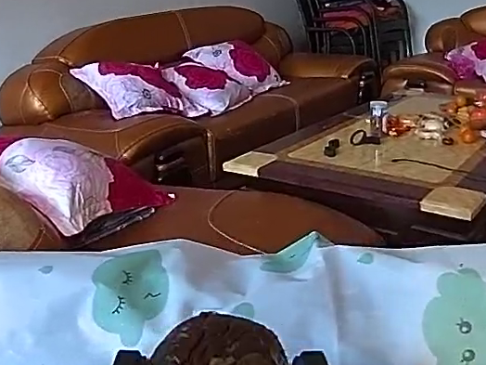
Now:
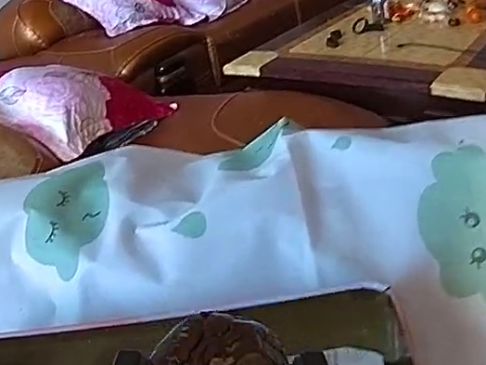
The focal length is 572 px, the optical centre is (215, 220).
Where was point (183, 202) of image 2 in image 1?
[233, 294]
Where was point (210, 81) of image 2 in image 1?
[205, 175]
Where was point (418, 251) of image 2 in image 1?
[421, 349]
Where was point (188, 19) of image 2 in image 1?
[192, 111]
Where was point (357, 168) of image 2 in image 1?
[378, 280]
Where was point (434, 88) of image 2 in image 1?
[423, 205]
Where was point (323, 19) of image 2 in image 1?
[322, 128]
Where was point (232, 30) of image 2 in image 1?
[233, 127]
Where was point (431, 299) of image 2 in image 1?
out of view
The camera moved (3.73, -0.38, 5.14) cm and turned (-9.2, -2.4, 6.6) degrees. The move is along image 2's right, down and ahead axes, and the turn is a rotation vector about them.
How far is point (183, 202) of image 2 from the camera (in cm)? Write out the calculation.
In image 1: (233, 294)
Lens distortion: small
Without the rotation = (233, 294) rotated by (9.2, 2.4, -6.6) degrees = (260, 198)
Shift in x = 260 - 183 = 77 px
Pixels from centre = 260 - 215 = 45 px
Depth = (focal length * move right - pixels from centre * move ahead) / shift = (572 * 3.73 - 45 * 5.14) / 77 = (2133.56 - 231.3) / 77 = 1902.26 / 77 = 24.7 cm
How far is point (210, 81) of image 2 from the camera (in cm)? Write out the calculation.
In image 1: (205, 175)
Lens distortion: small
Without the rotation = (205, 175) rotated by (9.2, 2.4, -6.6) degrees = (218, 81)
Shift in x = 218 - 210 = 8 px, too small to triangulate
Depth by eye: about 224.2 cm
